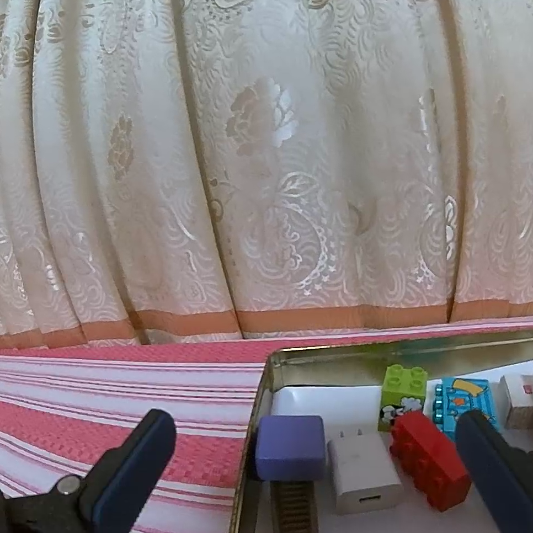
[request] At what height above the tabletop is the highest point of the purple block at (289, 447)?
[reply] 4.9 centimetres
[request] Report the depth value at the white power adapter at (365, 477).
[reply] 17.2 centimetres
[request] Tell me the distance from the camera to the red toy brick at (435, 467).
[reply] 16.6 centimetres
